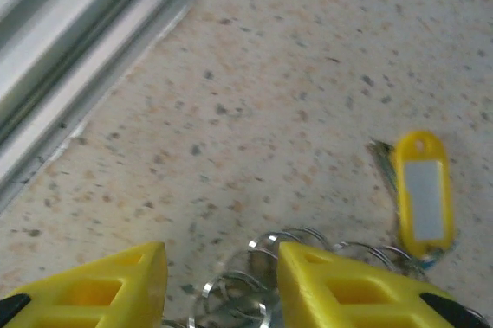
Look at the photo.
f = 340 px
d(the metal rail located at [42, 51], the yellow tag located at [424, 195]) ... 15 cm
the yellow tag major axis length ... 5 cm
depth of the yellow tag ... 13 cm
